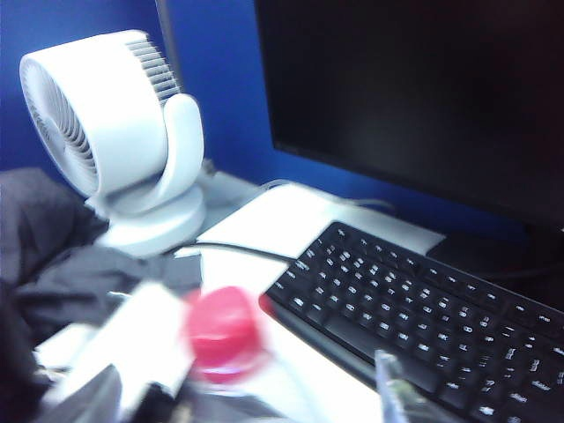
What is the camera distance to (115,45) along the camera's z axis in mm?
492

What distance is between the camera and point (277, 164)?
2.274ft

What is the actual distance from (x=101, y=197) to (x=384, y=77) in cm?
48.4

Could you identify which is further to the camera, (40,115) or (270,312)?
(40,115)

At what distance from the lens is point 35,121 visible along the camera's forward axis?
0.556 metres

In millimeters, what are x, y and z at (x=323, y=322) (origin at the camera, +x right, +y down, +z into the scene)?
(36, 109, 390)

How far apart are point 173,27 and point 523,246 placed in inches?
25.32

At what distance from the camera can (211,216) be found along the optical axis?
661 mm

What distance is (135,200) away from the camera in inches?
23.42

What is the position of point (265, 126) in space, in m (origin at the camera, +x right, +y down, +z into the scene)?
(-0.036, -0.140, 0.666)

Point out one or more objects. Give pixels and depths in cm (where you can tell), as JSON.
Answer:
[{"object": "white desk fan", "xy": [115, 140], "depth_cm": 47.6}, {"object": "blurred cap", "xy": [225, 333]}]

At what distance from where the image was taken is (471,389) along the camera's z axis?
12.65 inches

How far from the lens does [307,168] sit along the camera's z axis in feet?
2.138

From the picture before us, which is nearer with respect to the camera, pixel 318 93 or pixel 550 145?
pixel 550 145

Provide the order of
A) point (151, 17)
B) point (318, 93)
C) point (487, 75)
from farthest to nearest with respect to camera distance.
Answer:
point (151, 17)
point (318, 93)
point (487, 75)

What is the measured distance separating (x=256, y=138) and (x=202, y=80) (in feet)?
0.484

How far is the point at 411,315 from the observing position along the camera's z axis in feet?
1.244

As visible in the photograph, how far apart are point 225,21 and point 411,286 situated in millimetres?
475
